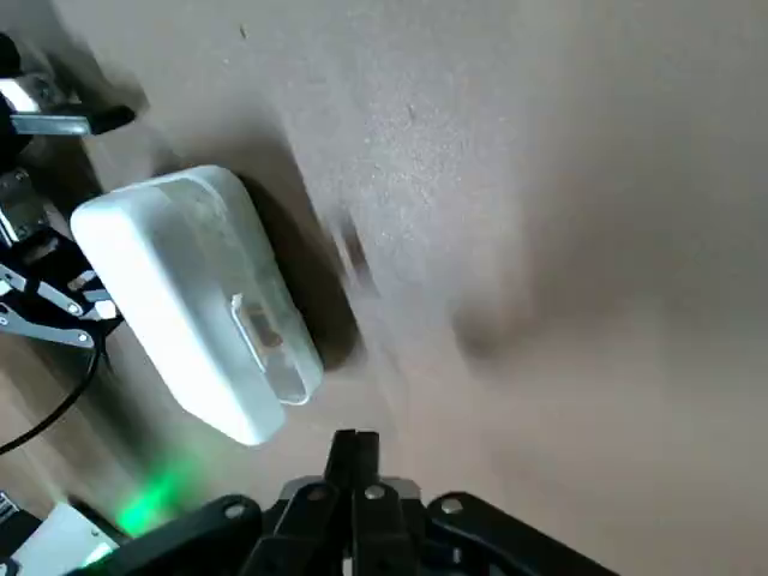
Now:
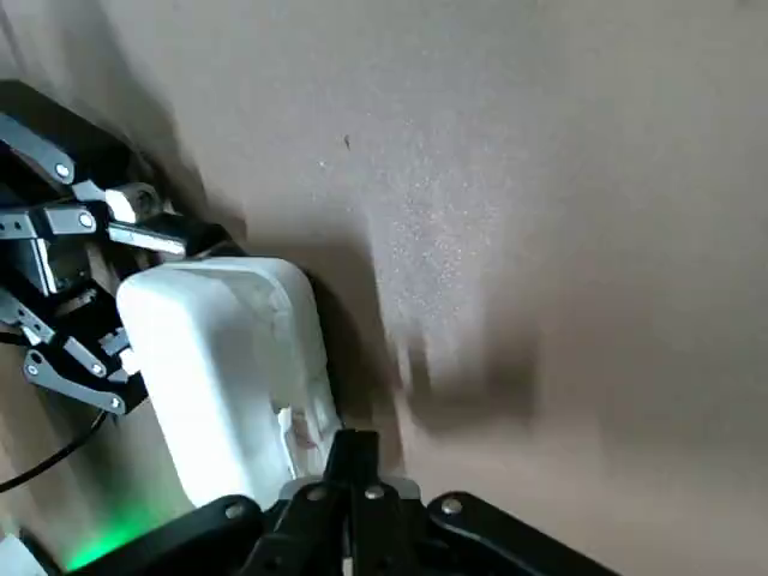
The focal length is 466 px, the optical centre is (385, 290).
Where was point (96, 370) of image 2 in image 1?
[73, 310]
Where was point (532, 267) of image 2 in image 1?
[425, 118]
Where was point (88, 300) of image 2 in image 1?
[52, 248]
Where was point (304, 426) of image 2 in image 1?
[264, 321]
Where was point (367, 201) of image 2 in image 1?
[274, 89]
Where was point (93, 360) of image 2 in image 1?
[67, 301]
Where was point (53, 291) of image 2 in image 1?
[15, 239]
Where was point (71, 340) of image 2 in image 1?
[42, 284]
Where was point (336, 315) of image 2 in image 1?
[275, 211]
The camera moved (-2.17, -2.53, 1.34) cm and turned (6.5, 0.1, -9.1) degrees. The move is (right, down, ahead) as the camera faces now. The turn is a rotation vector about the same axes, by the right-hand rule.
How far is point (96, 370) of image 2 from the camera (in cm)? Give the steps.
Match in image 1: (73, 310)
Lens distortion: small
Without the rotation = (73, 310) rotated by (-6.5, -0.1, 9.1) degrees = (67, 313)
Shift in y = 313 − 370 = -57 px
Pixels from centre = 313 − 290 = 23 px
Depth = (focal length × move down − pixels from centre × move ahead) / shift = (466 × (-2.53) − 23 × 1.34) / (-57) = (-1178.98 − 30.82) / (-57) = -1209.8 / (-57) = 21.2 cm
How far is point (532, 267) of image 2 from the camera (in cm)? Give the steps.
Match in image 1: (425, 118)
Lens distortion: small
Without the rotation = (425, 118) rotated by (-6.5, -0.1, 9.1) degrees = (445, 184)
Shift in x = 445 − 532 = -87 px
Pixels from centre = 445 − 385 = 60 px
Depth = (focal length × move right − pixels from centre × move ahead) / shift = (466 × (-2.17) − 60 × 1.34) / (-87) = (-1011.22 − 80.4) / (-87) = -1091.62 / (-87) = 12.5 cm
